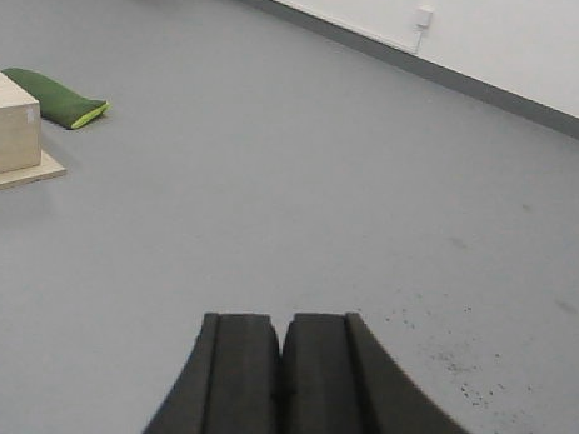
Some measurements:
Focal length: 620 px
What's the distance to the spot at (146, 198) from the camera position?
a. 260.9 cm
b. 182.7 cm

b. 182.7 cm

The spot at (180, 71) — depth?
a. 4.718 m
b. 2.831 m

b. 2.831 m

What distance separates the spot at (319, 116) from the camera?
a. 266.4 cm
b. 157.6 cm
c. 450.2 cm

a. 266.4 cm

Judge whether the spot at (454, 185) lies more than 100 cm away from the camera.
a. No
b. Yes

b. Yes

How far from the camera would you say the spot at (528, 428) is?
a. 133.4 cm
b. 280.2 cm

a. 133.4 cm

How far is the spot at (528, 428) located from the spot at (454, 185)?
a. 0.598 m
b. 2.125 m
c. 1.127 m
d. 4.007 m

c. 1.127 m

